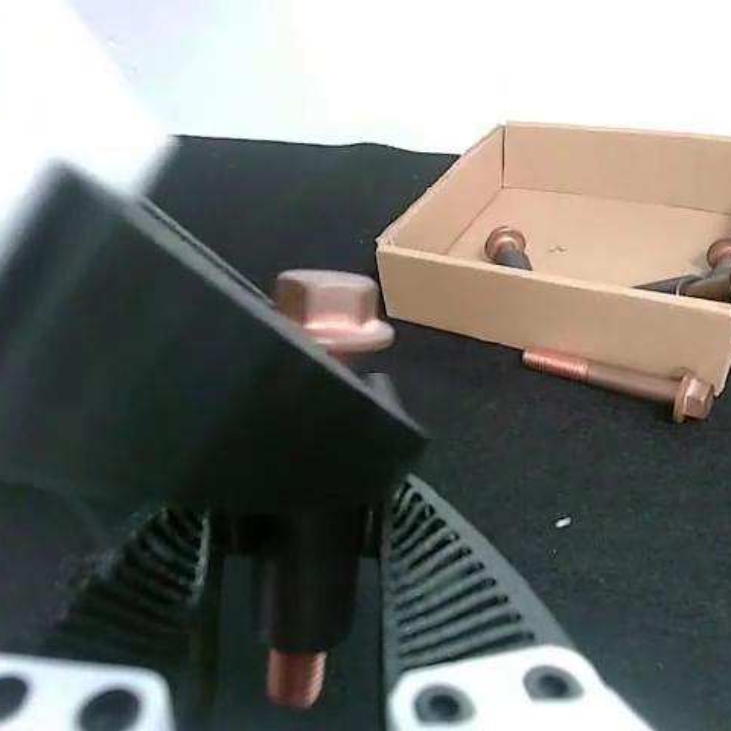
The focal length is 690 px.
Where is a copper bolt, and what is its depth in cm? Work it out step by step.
Location: (689, 396)
Edges: (559, 352), (710, 407)
Span in the image = sqrt((710 - 559)^2 + (407 - 352)^2) = 161 px
Actual span: about 6.2 cm
Distance from the camera = focal length * actual span / span in the image = 690 * 6.2 / 161 = 26.6 cm
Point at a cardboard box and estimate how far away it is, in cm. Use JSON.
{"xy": [619, 209], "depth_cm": 38.4}
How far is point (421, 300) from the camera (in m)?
0.322
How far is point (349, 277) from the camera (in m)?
0.115
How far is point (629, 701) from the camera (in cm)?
18.6
